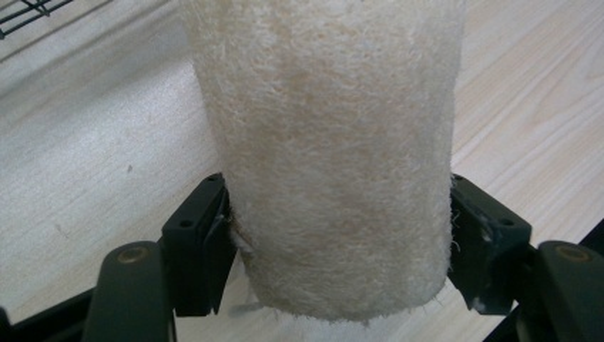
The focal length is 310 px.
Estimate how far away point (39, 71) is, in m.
0.10
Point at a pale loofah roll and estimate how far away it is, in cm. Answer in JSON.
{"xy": [331, 153], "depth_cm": 5.5}
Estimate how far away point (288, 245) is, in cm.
6.5
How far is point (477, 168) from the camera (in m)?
0.14
